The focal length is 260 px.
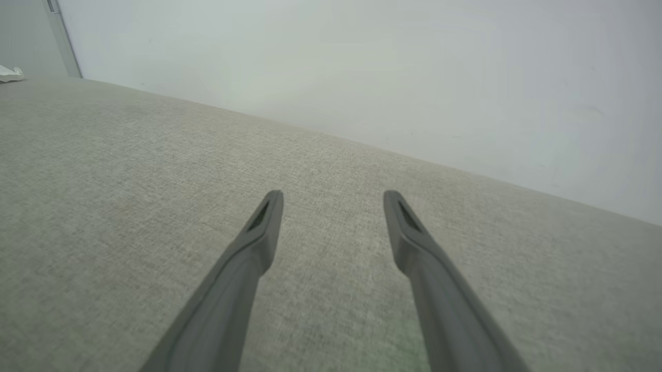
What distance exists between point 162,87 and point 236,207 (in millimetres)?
660

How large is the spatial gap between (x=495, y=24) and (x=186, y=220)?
444mm

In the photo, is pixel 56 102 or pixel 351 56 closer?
pixel 56 102

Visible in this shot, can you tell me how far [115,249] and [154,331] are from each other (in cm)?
5.2

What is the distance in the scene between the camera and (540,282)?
13.1cm

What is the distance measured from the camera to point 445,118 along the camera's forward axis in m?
0.419

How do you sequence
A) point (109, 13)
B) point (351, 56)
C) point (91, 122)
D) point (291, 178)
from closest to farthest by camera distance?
point (291, 178), point (91, 122), point (351, 56), point (109, 13)

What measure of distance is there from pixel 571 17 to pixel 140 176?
51.0 centimetres

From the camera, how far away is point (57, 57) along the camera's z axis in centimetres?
66.1

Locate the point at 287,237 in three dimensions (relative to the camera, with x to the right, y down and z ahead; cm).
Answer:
(-2.3, 2.9, 13.6)

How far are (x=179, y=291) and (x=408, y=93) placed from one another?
42.4 centimetres

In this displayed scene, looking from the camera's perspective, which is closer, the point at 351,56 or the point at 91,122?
the point at 91,122

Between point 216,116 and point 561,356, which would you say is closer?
point 561,356

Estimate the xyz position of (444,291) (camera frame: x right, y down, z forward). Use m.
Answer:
(0.029, 0.028, 0.064)

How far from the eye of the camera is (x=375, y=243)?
0.140 m

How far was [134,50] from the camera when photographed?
0.615m

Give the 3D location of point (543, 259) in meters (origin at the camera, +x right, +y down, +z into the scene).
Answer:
(0.130, 0.046, 0.148)

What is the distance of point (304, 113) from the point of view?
20.17 inches

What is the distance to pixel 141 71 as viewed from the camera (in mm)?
636

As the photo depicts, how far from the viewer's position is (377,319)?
10.4 cm

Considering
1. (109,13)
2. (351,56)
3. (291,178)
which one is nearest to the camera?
(291,178)

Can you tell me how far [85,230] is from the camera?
12.4 cm

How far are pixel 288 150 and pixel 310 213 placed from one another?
0.310 feet
